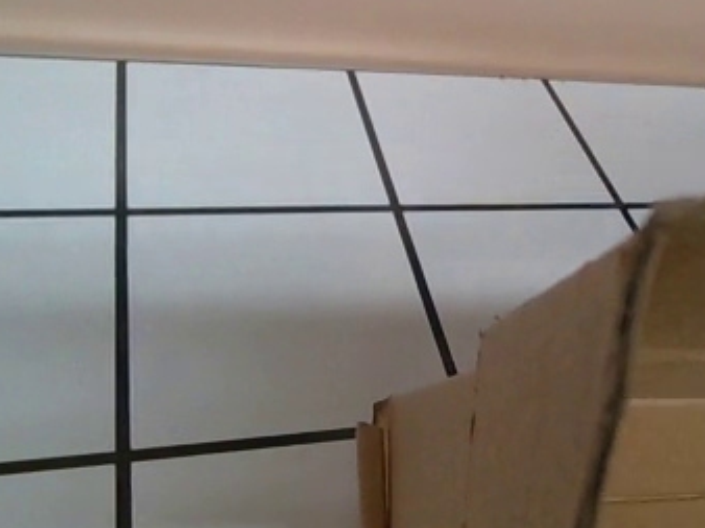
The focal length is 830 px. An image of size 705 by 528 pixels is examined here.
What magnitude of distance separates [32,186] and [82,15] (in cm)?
11.9

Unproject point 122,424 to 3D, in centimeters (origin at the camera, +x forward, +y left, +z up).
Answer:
(23.7, 6.3, -4.5)

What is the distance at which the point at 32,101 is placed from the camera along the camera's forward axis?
13.33 inches

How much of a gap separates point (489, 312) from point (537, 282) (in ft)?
0.09

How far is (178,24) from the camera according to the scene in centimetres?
39.5

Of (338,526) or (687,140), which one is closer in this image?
(338,526)

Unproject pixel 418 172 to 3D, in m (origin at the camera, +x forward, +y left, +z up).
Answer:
(0.340, -0.028, 0.038)

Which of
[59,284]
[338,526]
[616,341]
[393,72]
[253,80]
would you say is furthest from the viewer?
[393,72]

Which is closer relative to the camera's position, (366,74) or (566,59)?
(366,74)

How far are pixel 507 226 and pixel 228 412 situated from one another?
13.8 centimetres

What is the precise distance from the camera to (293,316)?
27.5cm

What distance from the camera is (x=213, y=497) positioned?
224 mm

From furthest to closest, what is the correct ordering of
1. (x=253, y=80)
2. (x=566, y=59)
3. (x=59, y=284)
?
1. (x=566, y=59)
2. (x=253, y=80)
3. (x=59, y=284)

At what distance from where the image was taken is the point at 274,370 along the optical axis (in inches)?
10.12

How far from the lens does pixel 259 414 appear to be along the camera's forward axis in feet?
0.80

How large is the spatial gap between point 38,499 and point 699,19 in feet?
1.31

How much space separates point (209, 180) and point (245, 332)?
77 millimetres

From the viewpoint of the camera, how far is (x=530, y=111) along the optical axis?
1.271 feet

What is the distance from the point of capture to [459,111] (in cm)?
37.8

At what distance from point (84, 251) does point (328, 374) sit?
3.64 inches

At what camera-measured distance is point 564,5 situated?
1.380ft

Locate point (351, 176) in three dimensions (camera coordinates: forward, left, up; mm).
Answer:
(332, 0, 35)

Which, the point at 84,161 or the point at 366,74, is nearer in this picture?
the point at 84,161
